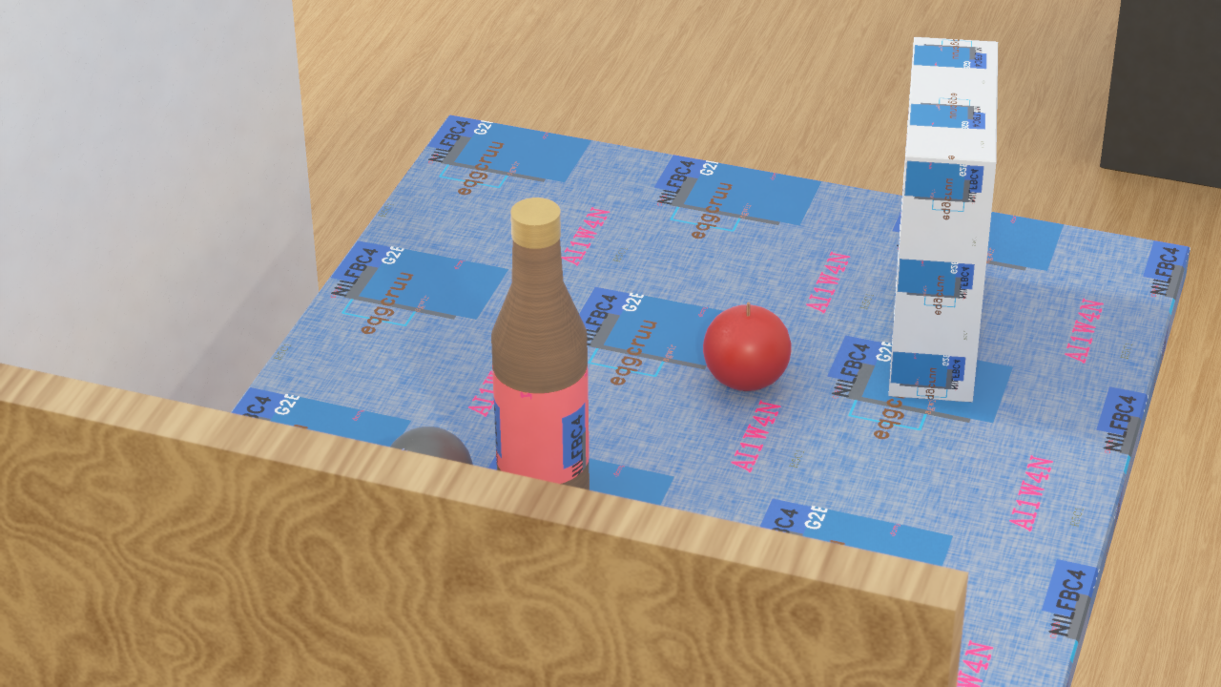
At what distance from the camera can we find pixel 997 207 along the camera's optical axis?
11.868 feet

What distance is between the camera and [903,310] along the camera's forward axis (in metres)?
1.74

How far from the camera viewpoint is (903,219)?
1695 mm

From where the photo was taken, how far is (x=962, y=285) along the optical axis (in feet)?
5.64

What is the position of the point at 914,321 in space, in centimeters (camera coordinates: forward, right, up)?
(174.2, 20.5, 1.5)

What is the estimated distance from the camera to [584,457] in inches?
65.18

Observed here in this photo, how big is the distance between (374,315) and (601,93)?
2.04m

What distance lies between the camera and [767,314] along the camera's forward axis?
1771 mm

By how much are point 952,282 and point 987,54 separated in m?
0.17

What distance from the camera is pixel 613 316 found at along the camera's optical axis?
186.1cm

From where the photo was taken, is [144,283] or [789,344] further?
[144,283]

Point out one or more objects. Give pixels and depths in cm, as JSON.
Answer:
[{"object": "box", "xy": [944, 218], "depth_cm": 169.0}]

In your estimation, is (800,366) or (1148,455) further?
(1148,455)

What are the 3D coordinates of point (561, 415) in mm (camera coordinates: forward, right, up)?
(1617, -31, -45)

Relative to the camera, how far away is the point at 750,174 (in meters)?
2.01

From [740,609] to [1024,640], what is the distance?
0.74 meters

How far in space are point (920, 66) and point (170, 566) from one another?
0.91 meters

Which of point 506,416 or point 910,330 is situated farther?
point 910,330
